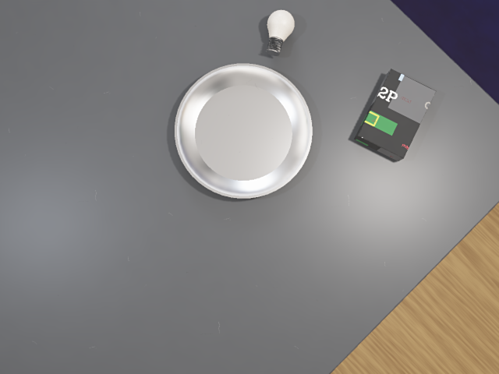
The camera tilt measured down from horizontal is 84 deg.
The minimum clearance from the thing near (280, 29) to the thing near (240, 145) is 0.019m.
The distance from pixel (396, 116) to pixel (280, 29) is 0.169m.
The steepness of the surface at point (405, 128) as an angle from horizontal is 0 deg.
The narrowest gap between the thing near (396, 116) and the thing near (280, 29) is 0.124m.
